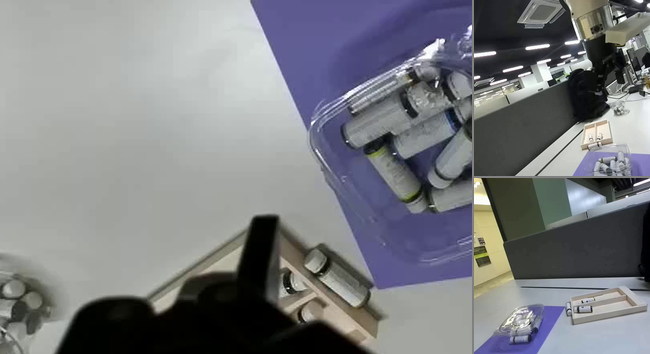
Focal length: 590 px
**What depth would a depth sensor at the camera report for the white table at pixel (118, 124) (inches)?**
23.6

**Give me the depth of the spot at pixel (427, 257). Answer in inches.**
22.7

**depth of the spot at pixel (405, 332)
Answer in inches.**
25.5

**Find the distance between the spot at pixel (37, 199) and the white table at pixel (118, 124). Answer in inches.**
6.3

**Where along the depth axis is the spot at pixel (264, 30), counting from the camera (inches)?**
19.4

**Tell me how far into the scene the spot at pixel (341, 124) sits, measured from the camera. Answer in inches.**
20.3

**Tell me the distance from the viewpoint to the spot at pixel (107, 99). Answer in inches.**
23.1

